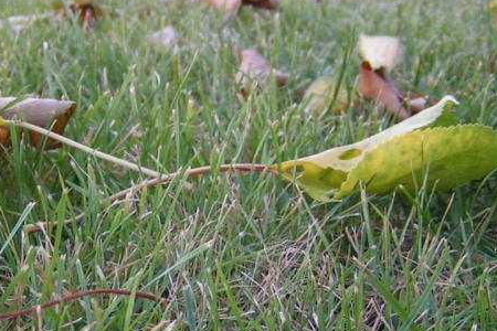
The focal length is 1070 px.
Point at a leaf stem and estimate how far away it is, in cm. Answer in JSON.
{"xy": [86, 149], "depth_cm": 35.2}
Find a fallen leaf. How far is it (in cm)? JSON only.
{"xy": [411, 158], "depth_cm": 33.5}
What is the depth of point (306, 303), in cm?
31.5
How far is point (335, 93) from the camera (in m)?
0.427
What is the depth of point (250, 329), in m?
0.299
